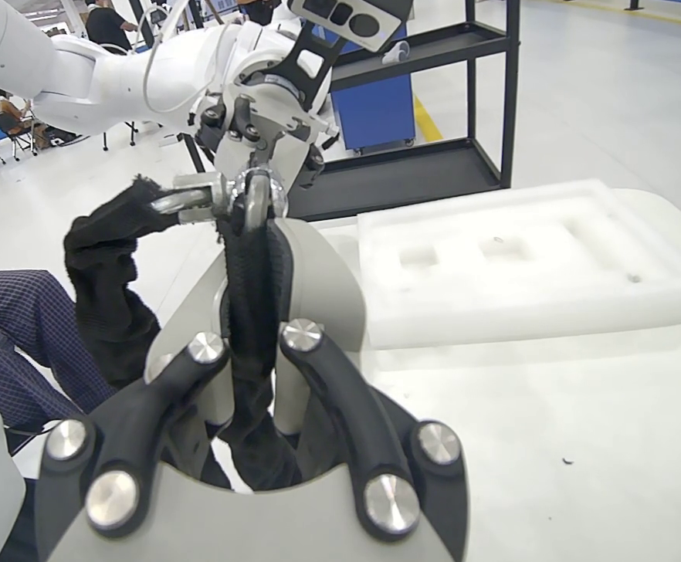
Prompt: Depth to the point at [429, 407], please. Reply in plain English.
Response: About 0.36 m from the camera.

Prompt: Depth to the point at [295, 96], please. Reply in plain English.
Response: About 0.26 m from the camera.

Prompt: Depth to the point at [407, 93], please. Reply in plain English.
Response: About 1.74 m from the camera.

